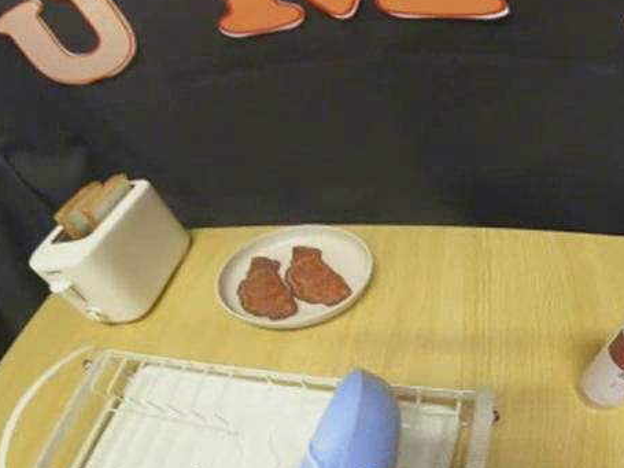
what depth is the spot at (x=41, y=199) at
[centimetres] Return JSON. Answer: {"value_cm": 88}
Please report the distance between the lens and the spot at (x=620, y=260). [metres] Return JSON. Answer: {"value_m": 0.48}
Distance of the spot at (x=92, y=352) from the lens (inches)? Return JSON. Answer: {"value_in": 22}
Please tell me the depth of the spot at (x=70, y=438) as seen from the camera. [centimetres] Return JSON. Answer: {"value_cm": 44}
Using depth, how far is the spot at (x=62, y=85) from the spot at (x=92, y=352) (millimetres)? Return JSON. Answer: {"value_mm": 525}
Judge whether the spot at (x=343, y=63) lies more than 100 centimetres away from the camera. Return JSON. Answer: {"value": false}
